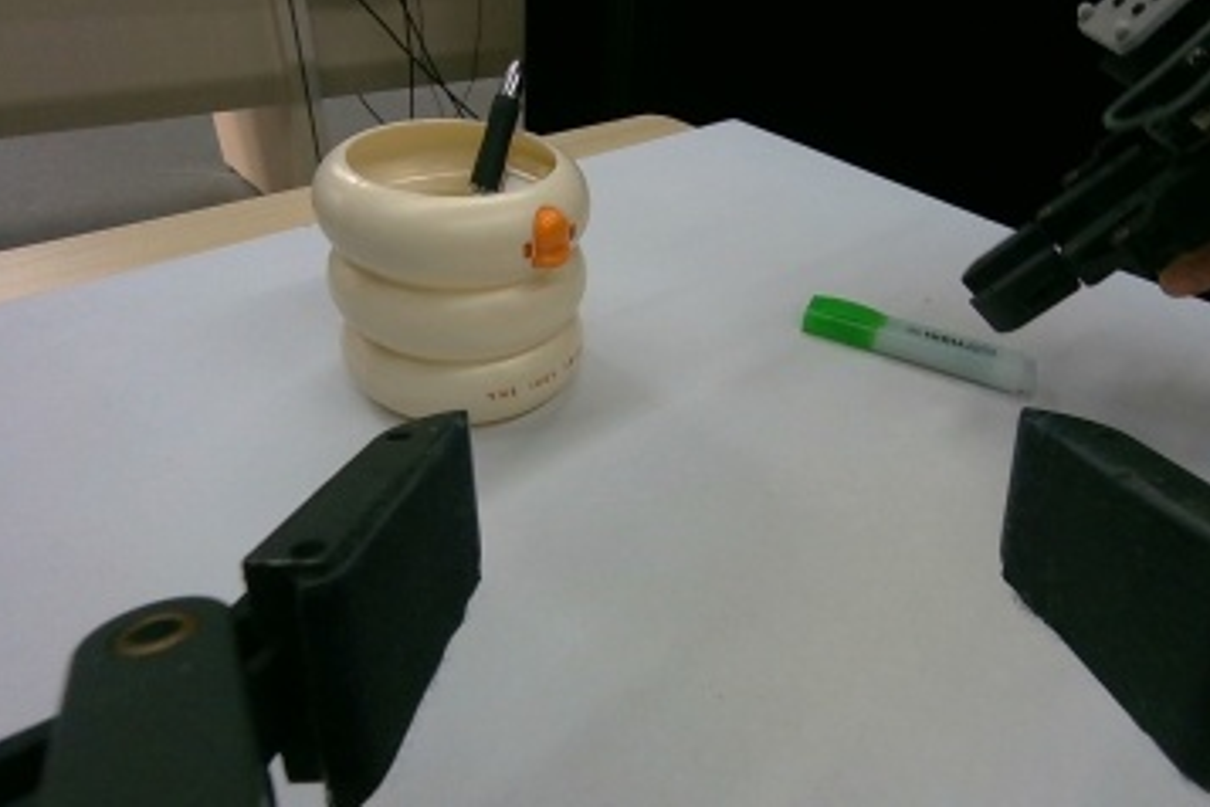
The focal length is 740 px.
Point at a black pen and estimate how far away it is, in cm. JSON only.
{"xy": [486, 174], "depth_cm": 28.7}
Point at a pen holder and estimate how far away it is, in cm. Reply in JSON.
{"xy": [459, 262], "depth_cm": 25.5}
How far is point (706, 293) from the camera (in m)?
0.420
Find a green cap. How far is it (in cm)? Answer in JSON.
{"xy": [845, 323], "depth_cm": 38.4}
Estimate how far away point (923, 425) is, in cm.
34.7
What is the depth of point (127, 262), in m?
0.410
